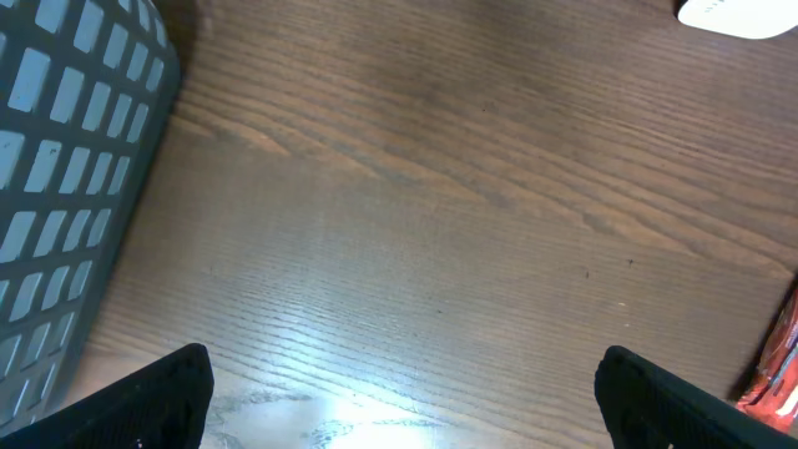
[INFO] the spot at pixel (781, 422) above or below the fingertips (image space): Below
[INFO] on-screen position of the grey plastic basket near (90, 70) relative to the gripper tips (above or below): Above
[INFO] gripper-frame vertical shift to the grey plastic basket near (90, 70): Up: 5.3 centimeters
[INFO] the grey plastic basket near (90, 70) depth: 20.3 centimeters
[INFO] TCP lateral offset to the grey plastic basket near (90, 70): Left: 15.8 centimeters
